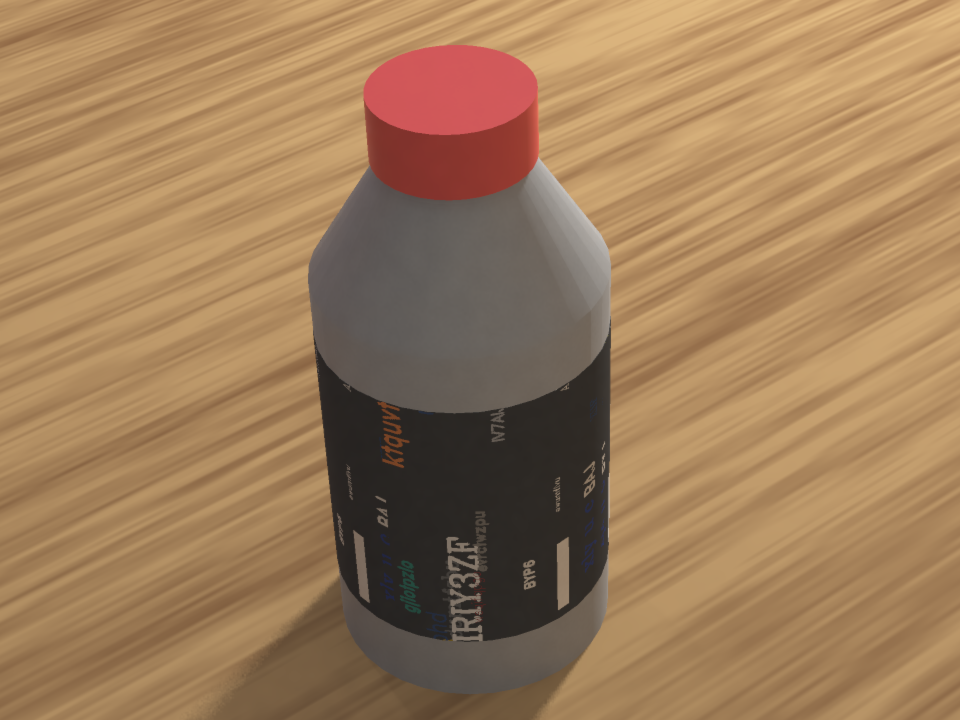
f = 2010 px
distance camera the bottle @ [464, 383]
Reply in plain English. Along the camera's viewing axis, the bottle @ [464, 383] is 349 mm out.
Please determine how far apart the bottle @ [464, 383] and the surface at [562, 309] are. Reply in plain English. As the crow flies, the bottle @ [464, 383] to the surface at [562, 309] is 22 mm.
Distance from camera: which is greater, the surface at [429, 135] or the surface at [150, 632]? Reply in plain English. Comparing how far the surface at [429, 135] and the surface at [150, 632] are from the camera, the farther is the surface at [150, 632].
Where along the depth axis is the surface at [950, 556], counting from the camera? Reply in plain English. In camera coordinates, the surface at [950, 556] has a depth of 424 mm.
